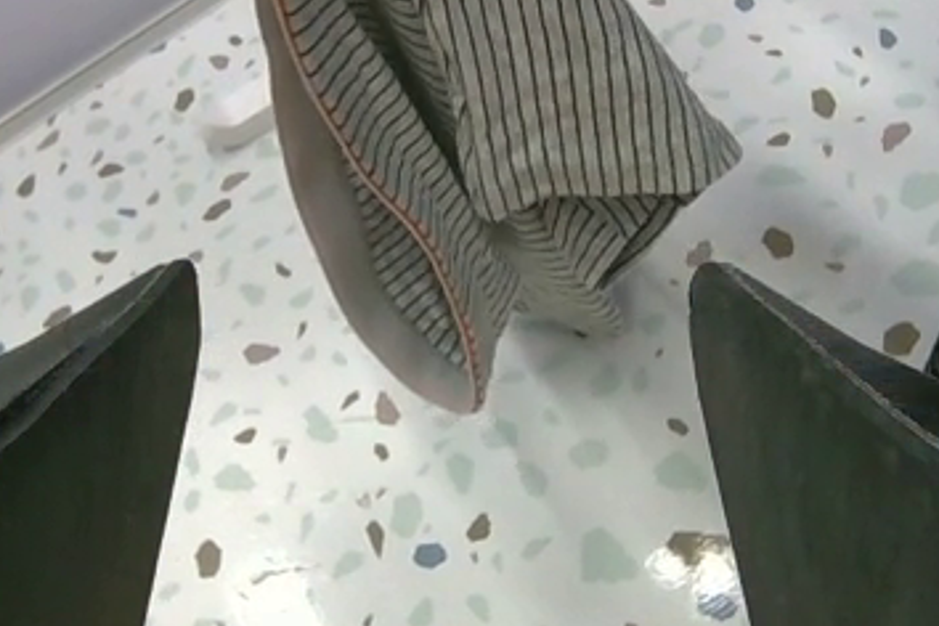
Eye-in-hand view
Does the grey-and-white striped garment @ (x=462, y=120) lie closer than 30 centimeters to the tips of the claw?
yes
